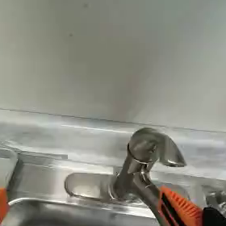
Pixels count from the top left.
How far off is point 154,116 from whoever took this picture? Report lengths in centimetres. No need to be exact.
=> Roughly 39 centimetres.
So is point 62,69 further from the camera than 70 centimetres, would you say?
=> No
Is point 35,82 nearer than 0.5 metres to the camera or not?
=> Yes
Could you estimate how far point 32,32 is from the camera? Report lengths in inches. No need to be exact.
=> Depth: 11 inches.
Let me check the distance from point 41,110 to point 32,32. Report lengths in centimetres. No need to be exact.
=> The distance is about 16 centimetres.
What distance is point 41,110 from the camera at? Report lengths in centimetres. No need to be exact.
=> Somewhere near 39 centimetres.
